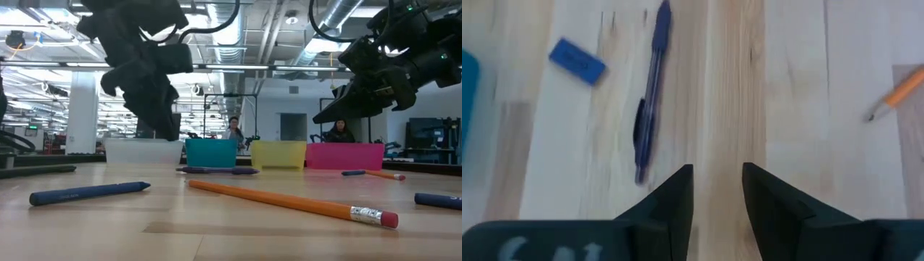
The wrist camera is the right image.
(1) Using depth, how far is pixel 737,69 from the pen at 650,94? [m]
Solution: ~0.067 m
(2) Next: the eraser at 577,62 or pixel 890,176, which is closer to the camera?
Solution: Pixel 890,176
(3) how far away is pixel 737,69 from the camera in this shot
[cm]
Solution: ~17.3 cm
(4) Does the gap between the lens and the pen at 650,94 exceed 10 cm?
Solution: Yes
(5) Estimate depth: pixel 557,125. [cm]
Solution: ~17.9 cm
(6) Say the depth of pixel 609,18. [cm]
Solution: ~19.1 cm
